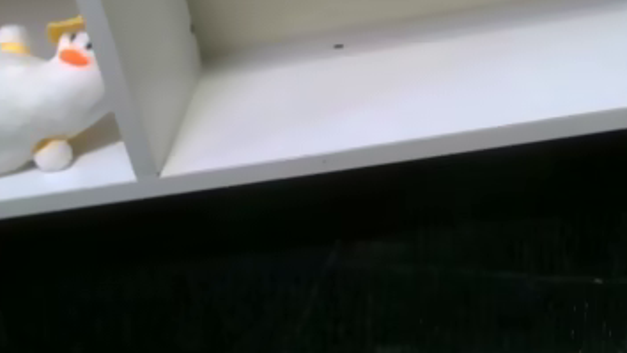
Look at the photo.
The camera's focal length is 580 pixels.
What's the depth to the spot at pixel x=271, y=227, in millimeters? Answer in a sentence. I'd say 414 millimeters.
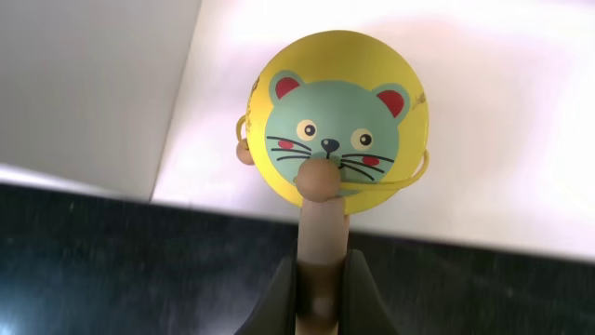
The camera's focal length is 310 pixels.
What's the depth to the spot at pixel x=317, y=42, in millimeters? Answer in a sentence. I'd say 84 millimeters.
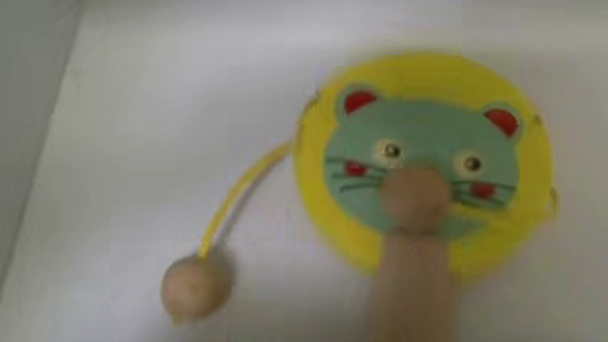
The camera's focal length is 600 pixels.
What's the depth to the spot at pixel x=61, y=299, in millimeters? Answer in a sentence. I'd say 122 millimeters.
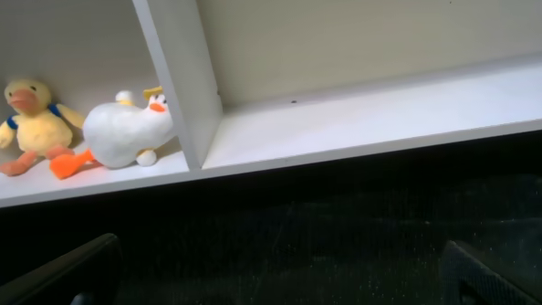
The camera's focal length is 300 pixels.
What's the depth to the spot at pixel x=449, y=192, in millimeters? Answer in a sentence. I'd say 351 millimeters.
